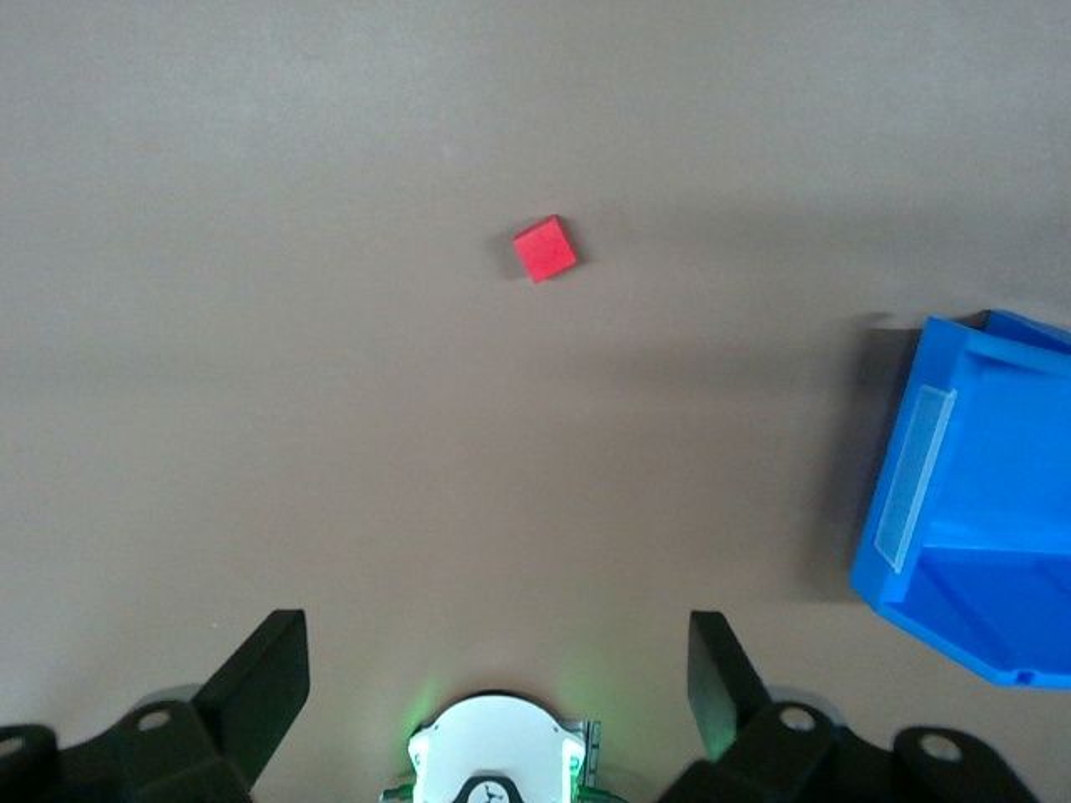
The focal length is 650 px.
3D distance between the red cube at pixel (544,250) and the blue bin at pixel (964,547):
18 inches.
the red cube at pixel (544,250) vs the blue bin at pixel (964,547) farther:
The blue bin.
